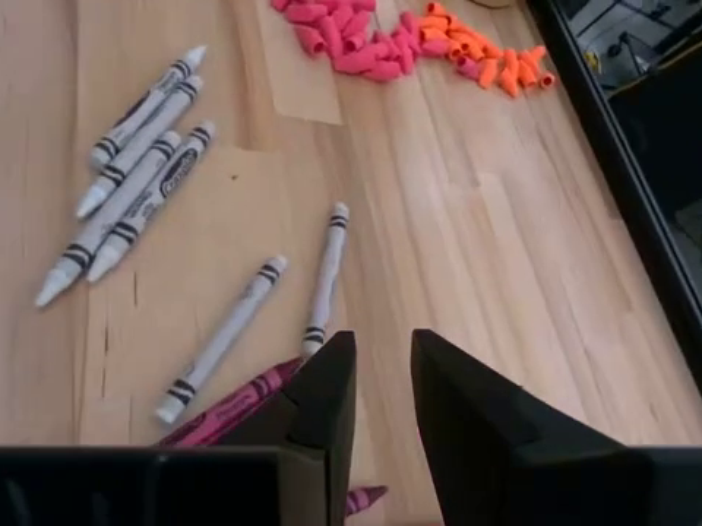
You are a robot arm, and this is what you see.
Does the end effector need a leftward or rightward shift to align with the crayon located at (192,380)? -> left
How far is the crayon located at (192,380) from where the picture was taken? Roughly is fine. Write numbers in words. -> seventeen centimetres
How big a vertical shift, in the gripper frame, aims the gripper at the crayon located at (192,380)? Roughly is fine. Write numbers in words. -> four centimetres down
